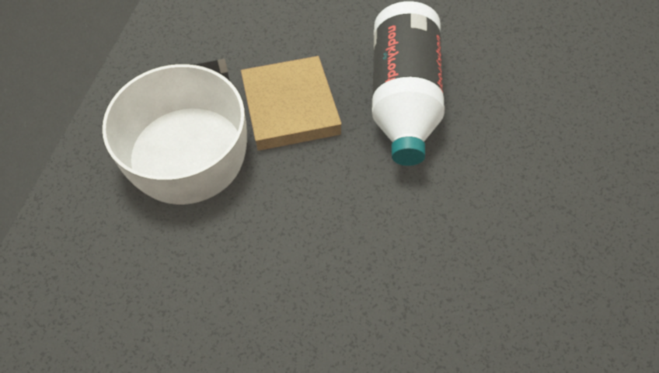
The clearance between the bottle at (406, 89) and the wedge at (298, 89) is 3.1 cm.
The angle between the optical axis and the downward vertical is 29°.
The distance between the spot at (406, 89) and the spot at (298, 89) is 12.7 cm.
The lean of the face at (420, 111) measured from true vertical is 51°.
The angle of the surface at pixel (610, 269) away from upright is 90°.
